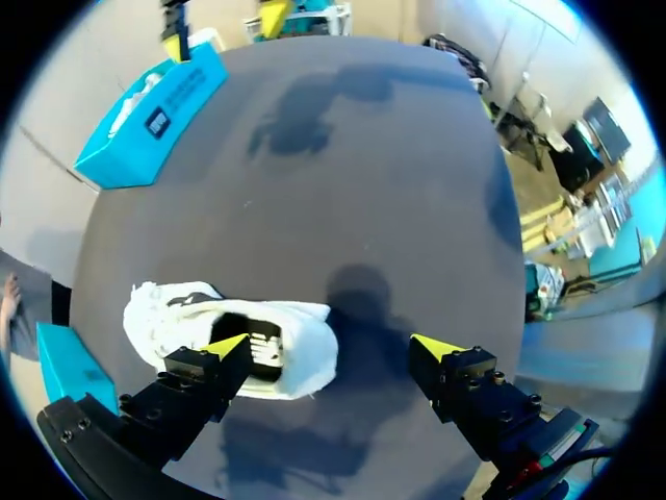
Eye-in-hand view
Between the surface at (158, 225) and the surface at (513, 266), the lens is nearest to the surface at (513, 266).
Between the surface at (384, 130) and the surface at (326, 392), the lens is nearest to the surface at (326, 392).
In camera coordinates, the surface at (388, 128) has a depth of 299 millimeters.
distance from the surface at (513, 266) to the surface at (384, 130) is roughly 278 millimeters
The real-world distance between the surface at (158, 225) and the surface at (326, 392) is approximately 349 millimeters.
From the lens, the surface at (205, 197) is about 284 millimeters away.
